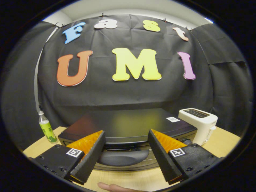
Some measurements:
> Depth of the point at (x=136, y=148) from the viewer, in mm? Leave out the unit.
133
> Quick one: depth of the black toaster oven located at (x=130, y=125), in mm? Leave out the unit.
204
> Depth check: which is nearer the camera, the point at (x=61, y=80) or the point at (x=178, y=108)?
point at (x=61, y=80)
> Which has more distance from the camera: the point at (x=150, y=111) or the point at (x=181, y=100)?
point at (x=181, y=100)
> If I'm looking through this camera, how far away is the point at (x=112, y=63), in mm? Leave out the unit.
548
